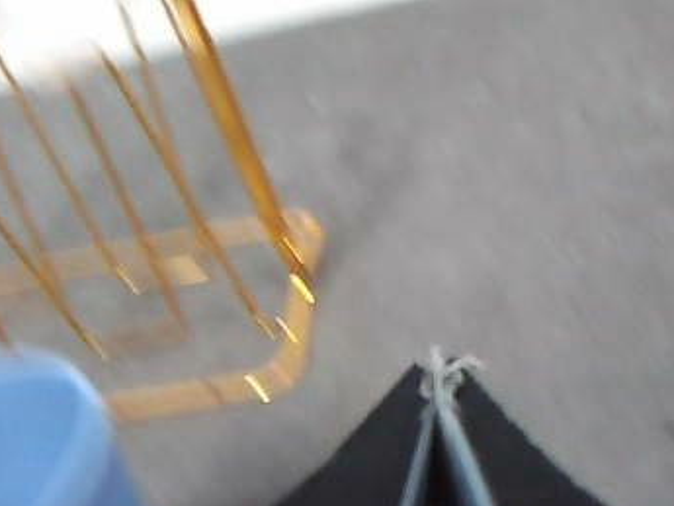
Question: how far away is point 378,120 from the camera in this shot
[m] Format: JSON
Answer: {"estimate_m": 0.553}

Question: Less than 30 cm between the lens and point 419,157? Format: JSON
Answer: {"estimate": false}

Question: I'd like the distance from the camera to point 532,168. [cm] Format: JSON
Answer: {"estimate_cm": 45.0}

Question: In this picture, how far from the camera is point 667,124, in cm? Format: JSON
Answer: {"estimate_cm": 44.8}

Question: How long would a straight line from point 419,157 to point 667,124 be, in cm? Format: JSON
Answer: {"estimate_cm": 13.8}

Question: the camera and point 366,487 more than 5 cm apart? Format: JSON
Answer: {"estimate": true}

